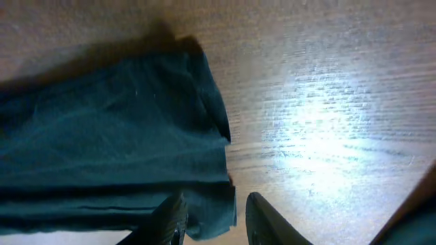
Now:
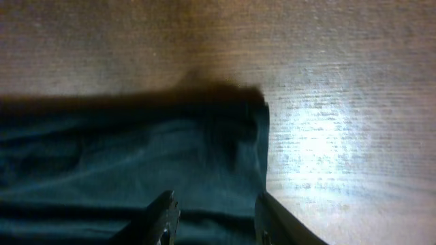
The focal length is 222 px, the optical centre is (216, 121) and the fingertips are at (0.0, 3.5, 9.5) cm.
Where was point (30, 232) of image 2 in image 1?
[37, 212]
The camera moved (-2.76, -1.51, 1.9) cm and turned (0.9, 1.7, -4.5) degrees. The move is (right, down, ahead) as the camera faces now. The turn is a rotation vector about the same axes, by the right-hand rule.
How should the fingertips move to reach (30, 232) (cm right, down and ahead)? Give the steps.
Same point in image 1: (37, 212)
Lens distortion: small
Without the rotation = (37, 212) rotated by (-0.9, -1.7, 4.5) degrees = (18, 203)
Disparity in y = 203 − 232 = -29 px
Pixels from centre = 203 − 121 = 82 px
Depth = (focal length × move down − pixels from centre × move ahead) ÷ disparity = (222 × (-1.51) − 82 × 1.9) ÷ (-29) = (-335.22 − 155.8) ÷ (-29) = -491.02 ÷ (-29) = 16.9 cm
Right of the camera = (x − centre x) × depth ÷ focal length = (30 − 216) × 16.9 ÷ 222 = -14.2 cm
Down from the camera = (y − centre y) × depth ÷ focal length = (232 − 121) × 16.9 ÷ 222 = 8.4 cm
Offset = (right, down, depth) − fingertips = (-14.2, 8.4, 16.9) − (0.0, 3.5, 9.5) = (-14.2, 4.9, 7.4) cm
Between the fingers? no
